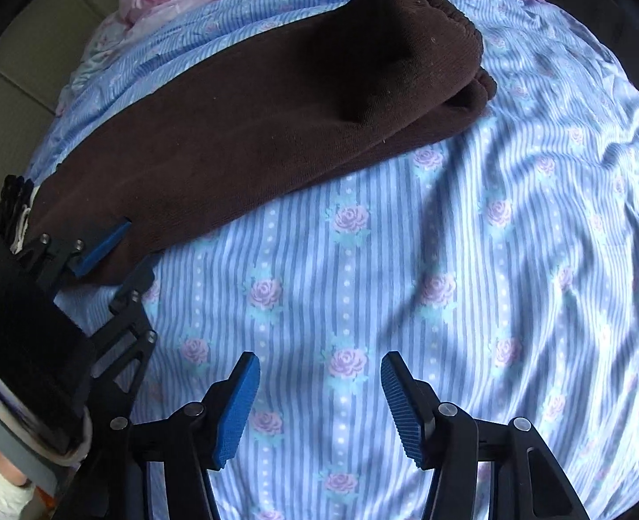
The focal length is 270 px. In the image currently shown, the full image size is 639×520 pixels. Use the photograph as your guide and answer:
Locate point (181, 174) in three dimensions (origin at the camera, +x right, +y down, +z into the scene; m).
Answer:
(-0.103, -0.066, 0.176)

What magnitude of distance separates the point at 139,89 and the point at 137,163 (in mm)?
195

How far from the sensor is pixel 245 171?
166 mm

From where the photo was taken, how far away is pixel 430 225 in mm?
151

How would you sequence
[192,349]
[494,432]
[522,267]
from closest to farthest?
[494,432]
[522,267]
[192,349]

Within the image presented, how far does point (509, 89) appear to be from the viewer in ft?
0.52

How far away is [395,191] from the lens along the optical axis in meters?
0.16

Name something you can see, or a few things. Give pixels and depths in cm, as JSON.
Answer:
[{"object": "sheet", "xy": [448, 288], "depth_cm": 14.1}, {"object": "pants", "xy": [247, 126], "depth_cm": 17.7}]

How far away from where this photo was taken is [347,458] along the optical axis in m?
0.13

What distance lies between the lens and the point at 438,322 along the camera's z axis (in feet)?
0.46

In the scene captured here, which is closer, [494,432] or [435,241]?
[494,432]

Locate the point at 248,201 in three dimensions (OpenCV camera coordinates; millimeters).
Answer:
(-45, -38, 167)

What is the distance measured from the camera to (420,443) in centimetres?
6.1

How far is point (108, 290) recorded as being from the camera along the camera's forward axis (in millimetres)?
194

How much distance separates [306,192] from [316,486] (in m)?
0.20

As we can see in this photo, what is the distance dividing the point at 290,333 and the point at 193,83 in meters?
0.25

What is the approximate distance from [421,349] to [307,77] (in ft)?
0.68

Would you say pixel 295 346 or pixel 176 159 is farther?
pixel 176 159
